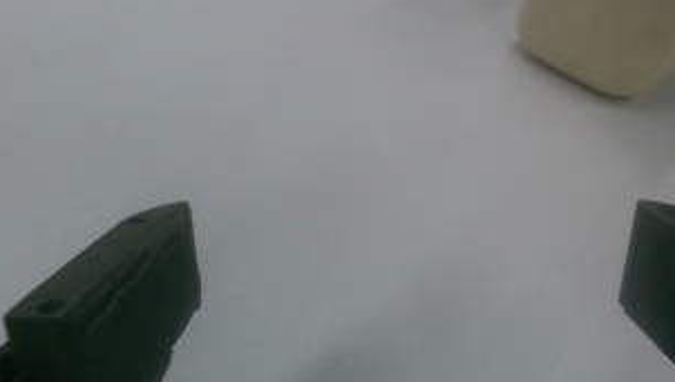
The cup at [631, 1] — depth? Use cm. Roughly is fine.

The camera is 21 centimeters from the cup at [631, 1].

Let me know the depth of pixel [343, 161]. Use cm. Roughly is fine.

That's 21 centimeters.

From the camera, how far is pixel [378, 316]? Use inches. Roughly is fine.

It's about 6 inches away.

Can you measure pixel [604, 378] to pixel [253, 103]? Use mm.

Around 178 millimeters, point to point.

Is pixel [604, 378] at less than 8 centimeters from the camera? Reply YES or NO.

NO

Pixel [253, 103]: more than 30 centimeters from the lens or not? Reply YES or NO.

NO

